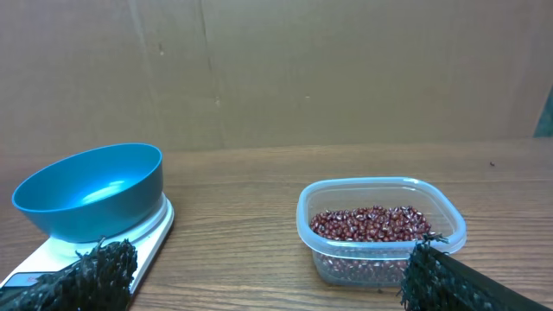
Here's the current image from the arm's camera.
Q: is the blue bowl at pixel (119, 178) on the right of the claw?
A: no
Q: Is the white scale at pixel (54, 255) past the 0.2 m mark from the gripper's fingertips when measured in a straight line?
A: yes
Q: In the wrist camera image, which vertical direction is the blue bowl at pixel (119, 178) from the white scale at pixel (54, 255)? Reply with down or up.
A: up
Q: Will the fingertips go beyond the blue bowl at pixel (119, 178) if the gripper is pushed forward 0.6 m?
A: yes
